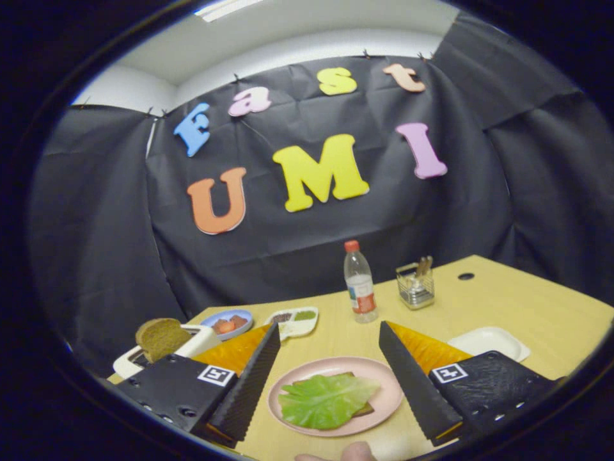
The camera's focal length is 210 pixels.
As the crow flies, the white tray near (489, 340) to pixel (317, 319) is 0.44 metres.
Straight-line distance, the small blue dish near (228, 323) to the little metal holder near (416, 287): 0.57 metres.
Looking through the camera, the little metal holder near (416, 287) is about 0.42 metres away.
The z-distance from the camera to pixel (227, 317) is 0.63 metres.
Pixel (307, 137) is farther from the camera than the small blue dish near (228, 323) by 0.26 metres.
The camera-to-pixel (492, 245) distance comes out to 0.68 metres.
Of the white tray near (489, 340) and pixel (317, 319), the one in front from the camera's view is the white tray near (489, 340).
